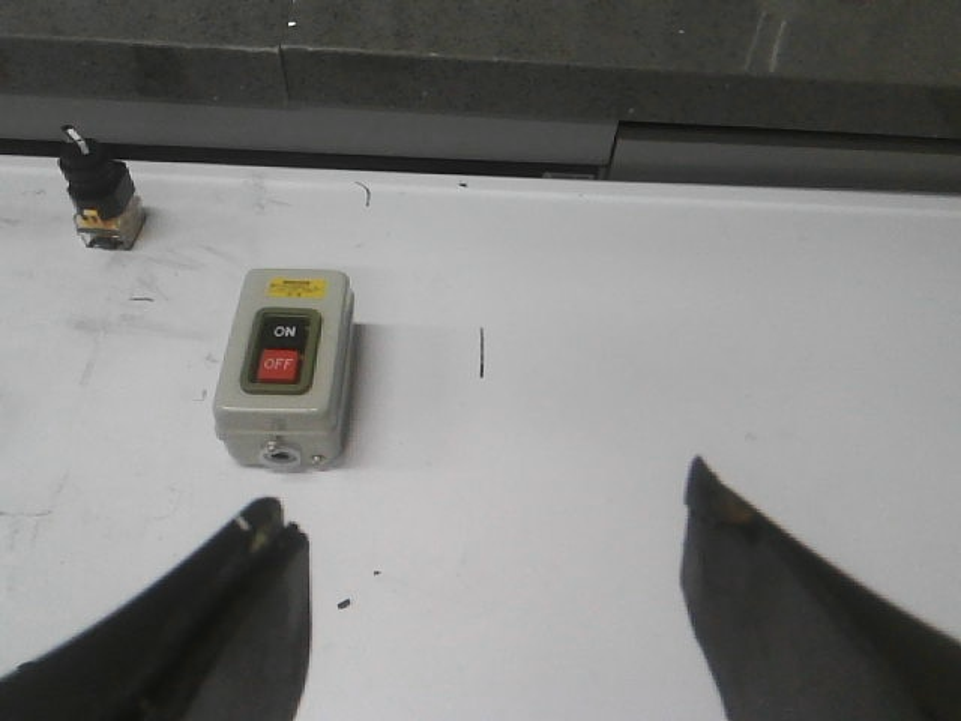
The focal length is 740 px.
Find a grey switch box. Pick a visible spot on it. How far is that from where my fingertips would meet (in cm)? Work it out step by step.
Where the fingertips would meet: pixel (495, 545), depth: about 11.7 cm
Grey switch box: pixel (281, 394), depth: about 34.6 cm
Forward = object depth - fingertip depth = 34.6 - 11.7 = 22.9 cm
Right of the fingertips: about -9.4 cm
Down from the fingertips: about -0.8 cm
Total distance = sqrt(forward^2 + right^2 + down^2) = sqrt(22.9^2 + (-9.4)^2 + (-0.8)^2) = 24.8 cm
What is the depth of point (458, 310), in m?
0.455
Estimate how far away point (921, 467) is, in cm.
40.1
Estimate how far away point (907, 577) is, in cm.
36.1
